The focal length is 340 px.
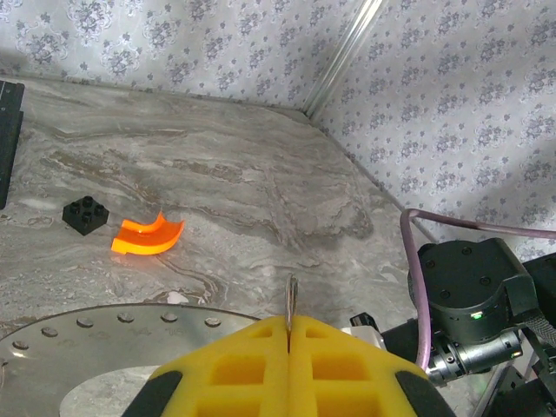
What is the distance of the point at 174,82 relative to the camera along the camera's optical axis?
2.256 feet

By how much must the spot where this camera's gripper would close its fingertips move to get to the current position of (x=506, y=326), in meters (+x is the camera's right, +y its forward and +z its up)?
(0.168, 0.161, -0.053)

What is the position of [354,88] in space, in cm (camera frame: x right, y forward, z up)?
(19.4, 91.8, 32.7)

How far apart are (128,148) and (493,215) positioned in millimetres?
725

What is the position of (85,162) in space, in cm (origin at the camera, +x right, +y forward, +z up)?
(-25.3, 43.5, 6.0)

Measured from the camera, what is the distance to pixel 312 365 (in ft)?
0.223

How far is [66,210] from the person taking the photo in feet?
1.153

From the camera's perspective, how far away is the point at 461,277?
0.236m

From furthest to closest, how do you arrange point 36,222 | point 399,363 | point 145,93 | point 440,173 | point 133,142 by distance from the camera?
point 440,173 > point 145,93 > point 133,142 > point 36,222 > point 399,363

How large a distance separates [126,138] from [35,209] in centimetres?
18.8

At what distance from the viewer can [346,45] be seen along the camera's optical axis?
0.886 m

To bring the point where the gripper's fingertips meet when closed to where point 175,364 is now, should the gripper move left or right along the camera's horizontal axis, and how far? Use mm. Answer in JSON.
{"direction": "left", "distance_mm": 22}

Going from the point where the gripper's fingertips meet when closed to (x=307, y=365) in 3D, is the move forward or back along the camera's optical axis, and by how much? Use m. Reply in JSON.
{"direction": "back", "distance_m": 0.027}

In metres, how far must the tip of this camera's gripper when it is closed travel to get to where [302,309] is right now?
0.350

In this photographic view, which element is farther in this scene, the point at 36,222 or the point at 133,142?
the point at 133,142

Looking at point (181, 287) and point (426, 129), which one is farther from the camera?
point (426, 129)

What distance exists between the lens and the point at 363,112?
910 mm

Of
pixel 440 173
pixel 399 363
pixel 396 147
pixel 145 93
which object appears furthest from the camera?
pixel 396 147

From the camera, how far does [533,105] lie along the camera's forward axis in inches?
25.95

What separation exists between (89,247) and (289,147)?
1.586 feet

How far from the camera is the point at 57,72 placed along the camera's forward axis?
54.9cm

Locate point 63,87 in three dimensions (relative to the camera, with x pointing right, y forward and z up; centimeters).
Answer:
(-33.9, 52.4, 18.9)

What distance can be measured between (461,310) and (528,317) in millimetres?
64

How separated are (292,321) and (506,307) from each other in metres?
0.225

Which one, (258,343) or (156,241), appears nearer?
(258,343)

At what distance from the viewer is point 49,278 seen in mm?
311

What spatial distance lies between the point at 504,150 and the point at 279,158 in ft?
1.533
